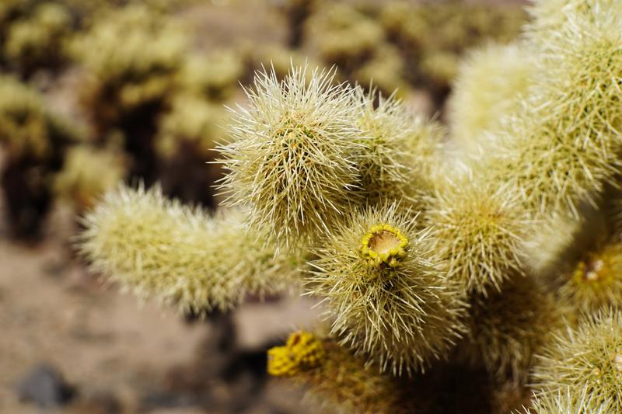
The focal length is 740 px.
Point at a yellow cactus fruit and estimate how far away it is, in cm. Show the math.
Position in the image: (295, 355)
Edge pixels: (267, 368), (321, 342)
Size in the image = sqrt((321 - 267)^2 + (368 - 342)^2) = 60 px
Real size ≈ 2.0 cm
Distance from the camera = focal length * real size / size in the image = 740 * 2.0 / 60 = 24.7 cm
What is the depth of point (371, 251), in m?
0.203
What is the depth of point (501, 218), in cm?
24.3
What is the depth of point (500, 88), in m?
0.328
